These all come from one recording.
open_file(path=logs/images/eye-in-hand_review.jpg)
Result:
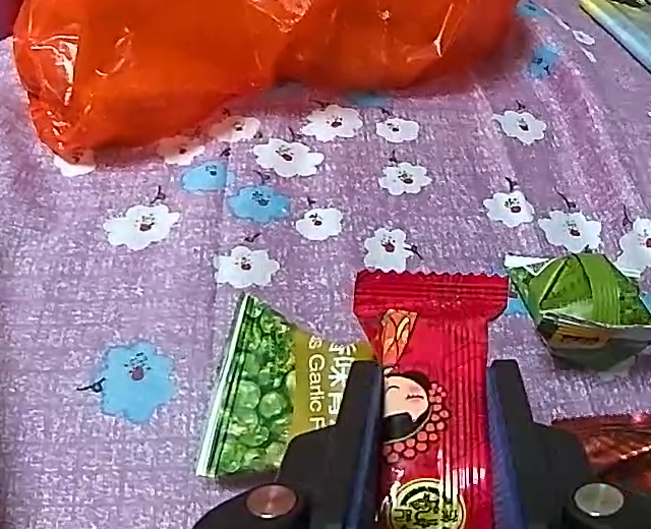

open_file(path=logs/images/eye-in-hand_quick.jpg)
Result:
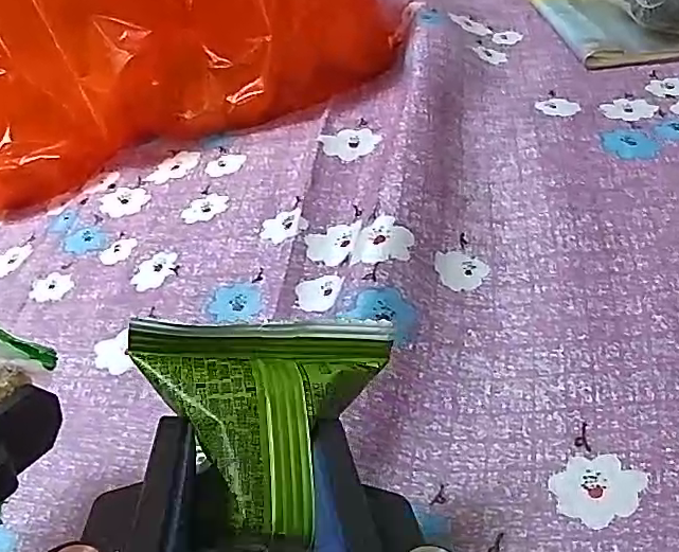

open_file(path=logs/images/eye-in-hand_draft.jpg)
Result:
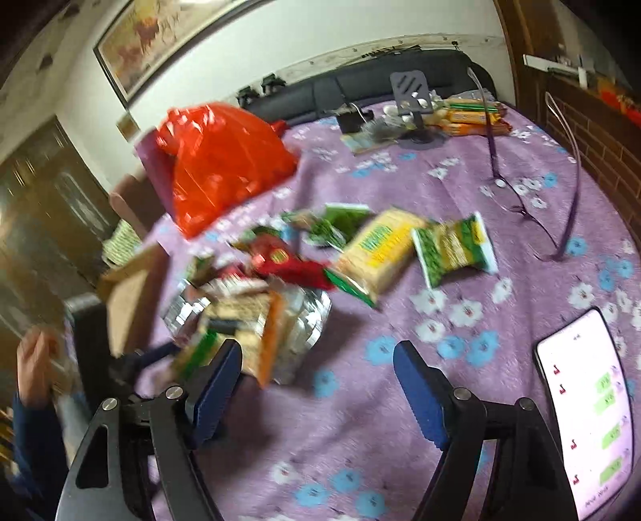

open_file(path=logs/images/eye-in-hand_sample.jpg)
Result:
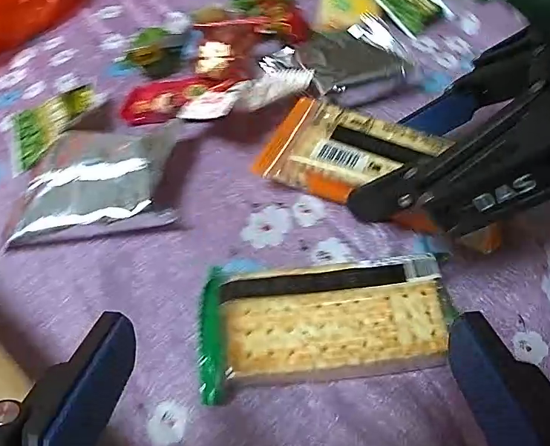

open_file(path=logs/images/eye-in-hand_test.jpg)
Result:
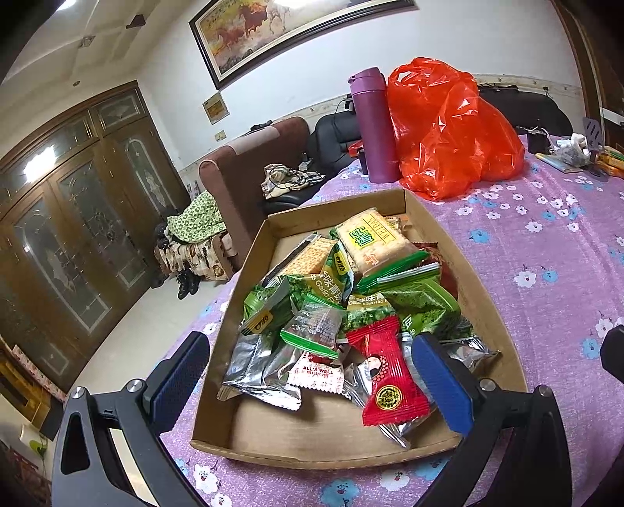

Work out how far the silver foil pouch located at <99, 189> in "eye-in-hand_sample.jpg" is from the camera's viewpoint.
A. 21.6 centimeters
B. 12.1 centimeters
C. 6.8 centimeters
A.
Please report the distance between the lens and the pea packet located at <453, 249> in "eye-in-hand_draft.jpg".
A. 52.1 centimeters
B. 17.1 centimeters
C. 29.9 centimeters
B.
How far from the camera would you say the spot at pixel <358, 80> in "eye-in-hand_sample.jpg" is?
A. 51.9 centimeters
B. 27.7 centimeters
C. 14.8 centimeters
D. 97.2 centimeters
B.
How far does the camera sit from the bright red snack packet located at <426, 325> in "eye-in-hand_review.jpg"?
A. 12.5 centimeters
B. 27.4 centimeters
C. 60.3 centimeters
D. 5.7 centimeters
A.
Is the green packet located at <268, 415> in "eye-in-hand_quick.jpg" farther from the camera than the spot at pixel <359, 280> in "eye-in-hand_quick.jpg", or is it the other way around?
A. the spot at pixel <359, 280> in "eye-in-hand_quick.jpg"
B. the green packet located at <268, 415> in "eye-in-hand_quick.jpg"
A.
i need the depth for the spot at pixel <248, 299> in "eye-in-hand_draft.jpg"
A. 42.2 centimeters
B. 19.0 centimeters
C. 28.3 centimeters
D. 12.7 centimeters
B.
